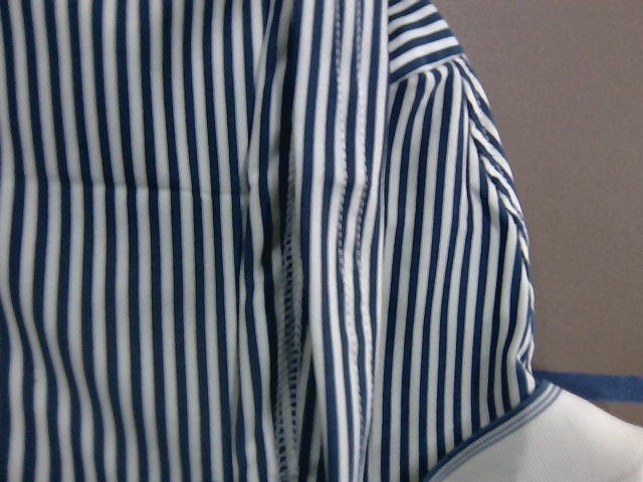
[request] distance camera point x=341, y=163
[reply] 13.1cm.
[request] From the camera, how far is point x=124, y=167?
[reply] 13.5cm.
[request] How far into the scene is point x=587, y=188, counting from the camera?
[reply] 17.1cm.
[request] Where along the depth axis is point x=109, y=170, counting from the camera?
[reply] 13.4cm.
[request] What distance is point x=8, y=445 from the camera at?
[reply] 12.5cm.
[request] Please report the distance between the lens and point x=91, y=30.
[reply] 13.1cm.
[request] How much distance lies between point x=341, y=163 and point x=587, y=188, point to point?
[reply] 10.1cm.
